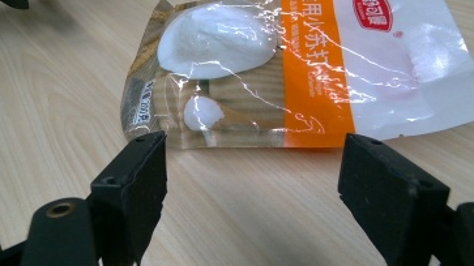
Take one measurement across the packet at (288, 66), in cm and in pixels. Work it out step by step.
True size ~ 20.6 cm
Opposite edges: (125, 92), (463, 40)
Size in the image = sqrt((463 - 125)**2 + (92 - 40)**2) = 342 px
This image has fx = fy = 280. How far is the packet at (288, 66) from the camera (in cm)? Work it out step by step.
Distance from the camera = focal length * true size / size in the image = 280 * 20.6 / 342 = 16.9 cm
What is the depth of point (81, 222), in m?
0.060
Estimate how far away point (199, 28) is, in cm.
20.6
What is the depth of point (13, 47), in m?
0.290
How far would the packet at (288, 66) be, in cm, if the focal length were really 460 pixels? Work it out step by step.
Distance from the camera = focal length * true size / size in the image = 460 * 20.6 / 342 = 27.7 cm
